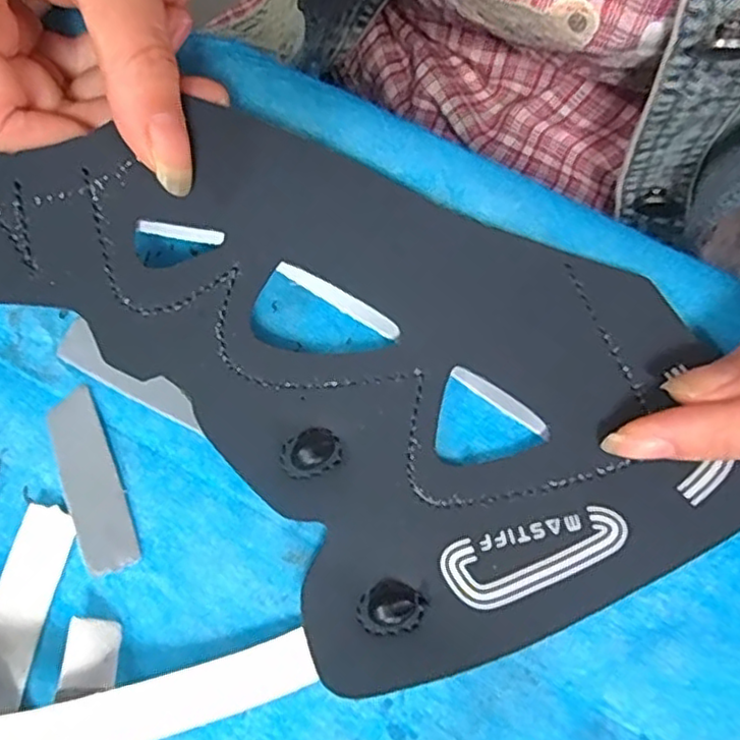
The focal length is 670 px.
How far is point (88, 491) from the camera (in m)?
0.169
